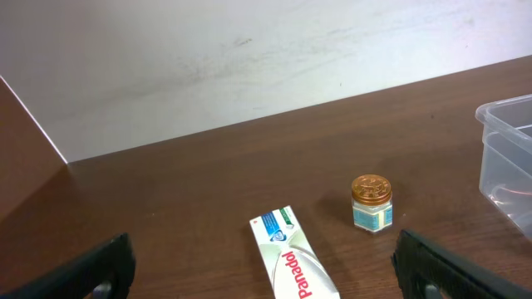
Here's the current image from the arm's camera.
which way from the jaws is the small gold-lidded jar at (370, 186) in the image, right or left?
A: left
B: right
B
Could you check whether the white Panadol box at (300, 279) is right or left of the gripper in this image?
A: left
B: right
B
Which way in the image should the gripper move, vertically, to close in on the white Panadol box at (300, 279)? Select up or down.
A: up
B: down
B
